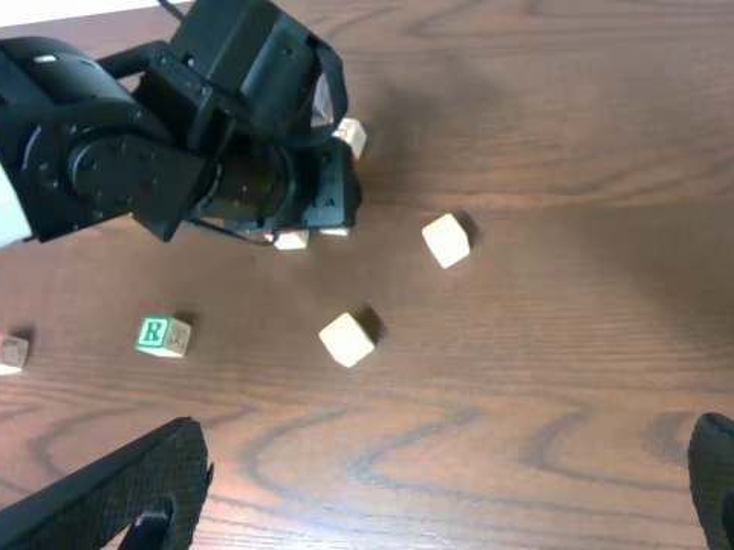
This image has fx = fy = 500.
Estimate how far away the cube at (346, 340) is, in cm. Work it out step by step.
Real size: about 3.9 cm
Edges: (332, 322), (360, 358)
Size in pixels = sqrt((360 - 332)^2 + (358 - 322)^2) = 46 px
Depth = focal length * real size / size in pixels = 500 * 3.9 / 46 = 42.4 cm
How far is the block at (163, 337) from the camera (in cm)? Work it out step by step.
Real size: about 3.3 cm
Edges: (159, 354), (168, 317)
Size in pixels = sqrt((168 - 159)^2 + (354 - 317)^2) = 38 px
Depth = focal length * real size / size in pixels = 500 * 3.3 / 38 = 43.4 cm
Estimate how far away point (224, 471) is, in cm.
41.3
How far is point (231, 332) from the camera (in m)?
0.461
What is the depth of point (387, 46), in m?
0.564
